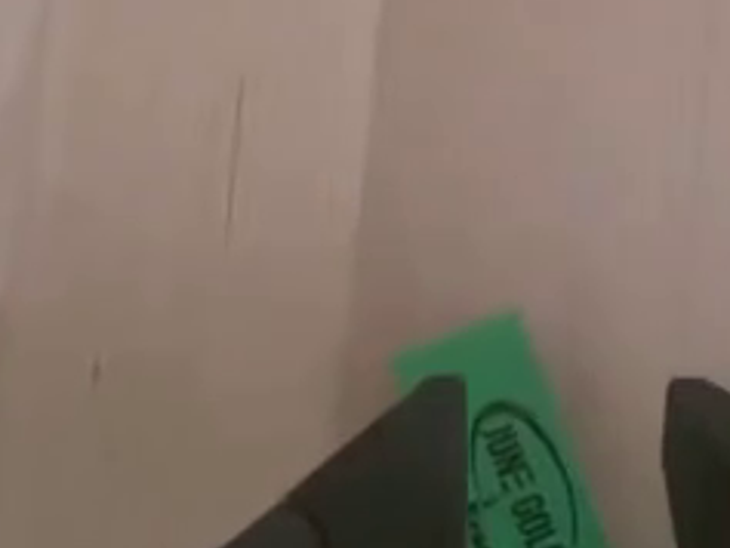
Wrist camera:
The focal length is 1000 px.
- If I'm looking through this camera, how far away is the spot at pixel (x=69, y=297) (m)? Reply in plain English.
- The spot at pixel (x=69, y=297) has a depth from the camera of 0.142 m.
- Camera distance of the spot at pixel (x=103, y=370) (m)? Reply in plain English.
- The spot at pixel (x=103, y=370) lies at roughly 0.141 m from the camera.
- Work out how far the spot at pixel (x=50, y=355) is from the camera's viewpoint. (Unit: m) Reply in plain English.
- The camera sees the spot at pixel (x=50, y=355) at a depth of 0.141 m.
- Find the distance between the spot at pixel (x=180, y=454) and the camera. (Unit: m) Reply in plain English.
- The estimated depth of the spot at pixel (x=180, y=454) from the camera is 0.140 m.
